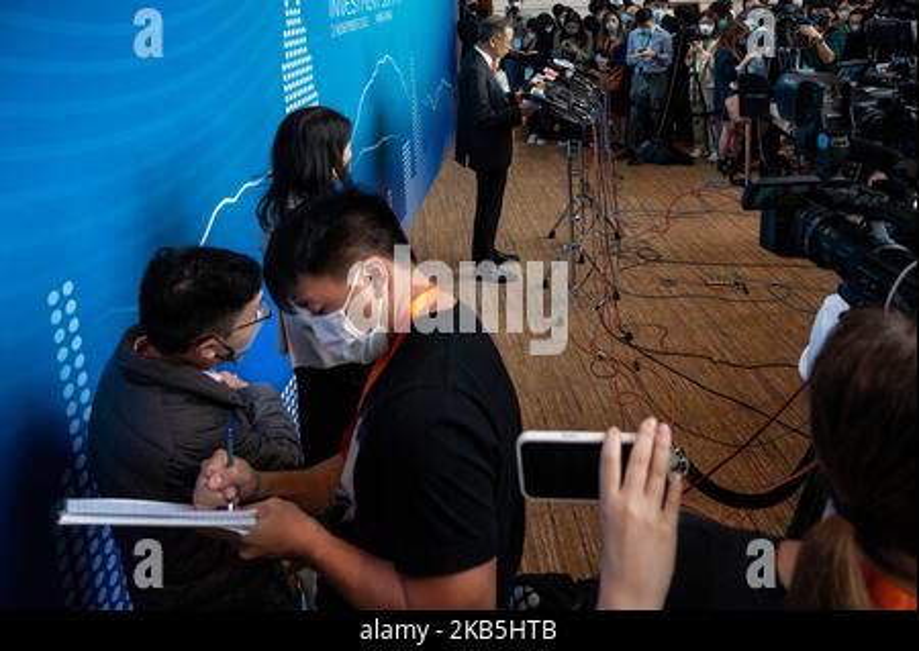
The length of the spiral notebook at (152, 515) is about 0.32 meters.
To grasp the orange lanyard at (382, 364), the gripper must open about 0.02 meters.
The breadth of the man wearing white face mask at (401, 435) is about 0.52 meters.
